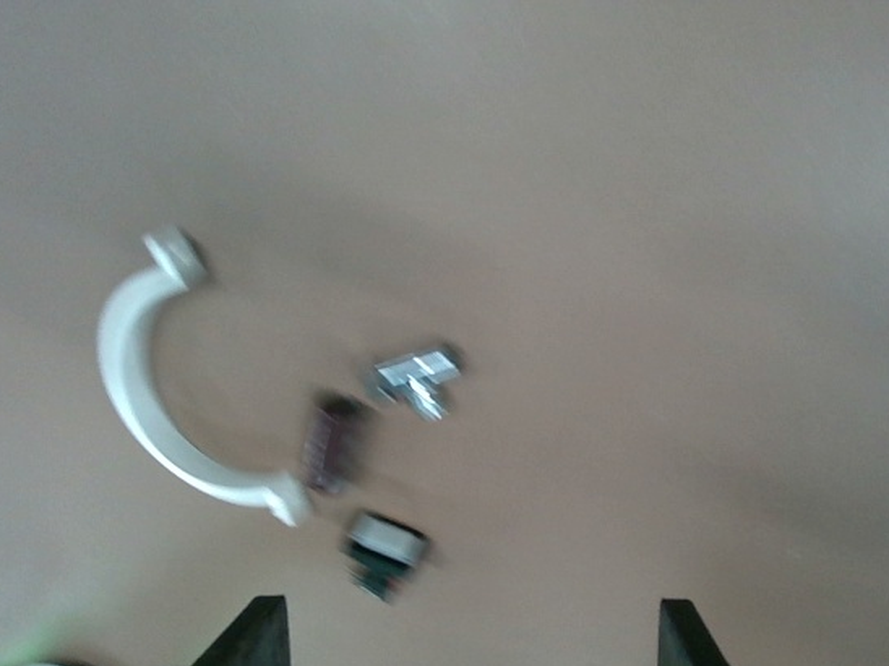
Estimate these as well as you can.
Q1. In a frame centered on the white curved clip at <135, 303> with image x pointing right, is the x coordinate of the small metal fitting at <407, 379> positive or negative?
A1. Positive.

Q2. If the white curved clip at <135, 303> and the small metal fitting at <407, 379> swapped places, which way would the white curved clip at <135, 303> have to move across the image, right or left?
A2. Right.

